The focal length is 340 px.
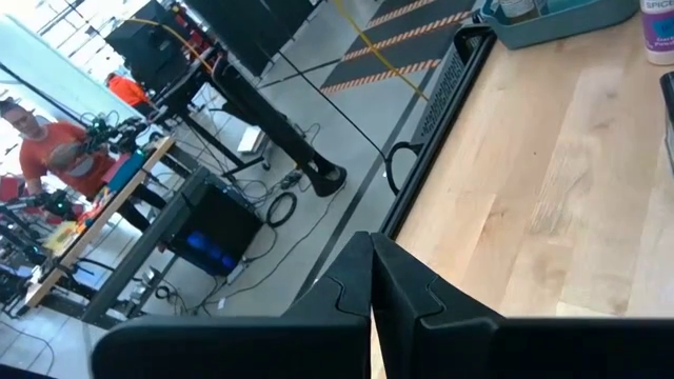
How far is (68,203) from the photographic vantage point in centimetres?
243.5

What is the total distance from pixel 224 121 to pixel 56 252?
191.8 cm

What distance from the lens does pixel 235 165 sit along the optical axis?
328.0 centimetres

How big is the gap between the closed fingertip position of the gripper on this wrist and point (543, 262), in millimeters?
298

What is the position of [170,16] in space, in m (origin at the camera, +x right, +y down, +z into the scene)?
(-1.271, -1.325, 2.536)

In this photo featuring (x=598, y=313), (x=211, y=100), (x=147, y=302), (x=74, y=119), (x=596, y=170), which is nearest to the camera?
(x=598, y=313)

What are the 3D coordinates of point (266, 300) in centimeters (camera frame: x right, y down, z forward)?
(-40.8, 60.6, 191.6)

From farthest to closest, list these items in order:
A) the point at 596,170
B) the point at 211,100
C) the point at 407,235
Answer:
the point at 211,100
the point at 407,235
the point at 596,170

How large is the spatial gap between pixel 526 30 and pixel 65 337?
446.2 centimetres

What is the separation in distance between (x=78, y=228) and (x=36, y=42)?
180.5 centimetres

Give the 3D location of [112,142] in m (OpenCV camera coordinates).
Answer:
(-1.651, -0.364, 2.456)

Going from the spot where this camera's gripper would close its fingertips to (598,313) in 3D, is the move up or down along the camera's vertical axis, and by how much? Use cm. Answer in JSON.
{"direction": "down", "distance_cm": 8.2}

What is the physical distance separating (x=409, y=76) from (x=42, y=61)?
9.902 ft

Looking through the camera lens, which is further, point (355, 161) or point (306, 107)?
point (306, 107)

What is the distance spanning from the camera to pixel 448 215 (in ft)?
1.45

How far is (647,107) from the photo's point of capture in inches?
14.38

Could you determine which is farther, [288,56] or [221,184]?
[288,56]

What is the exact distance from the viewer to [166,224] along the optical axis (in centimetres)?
215.1

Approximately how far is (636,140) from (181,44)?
2911 millimetres

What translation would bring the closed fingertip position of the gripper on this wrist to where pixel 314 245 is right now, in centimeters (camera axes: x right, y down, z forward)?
(-15.4, 28.3, 183.9)

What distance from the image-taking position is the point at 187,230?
2.15 metres

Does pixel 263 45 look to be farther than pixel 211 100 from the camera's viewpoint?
Yes

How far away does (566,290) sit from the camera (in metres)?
0.31

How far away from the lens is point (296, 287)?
1827 millimetres

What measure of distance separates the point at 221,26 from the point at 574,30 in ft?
16.77

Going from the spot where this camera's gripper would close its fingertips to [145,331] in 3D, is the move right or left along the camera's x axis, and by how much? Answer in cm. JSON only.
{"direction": "left", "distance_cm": 3.0}

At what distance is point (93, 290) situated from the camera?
240.6 centimetres
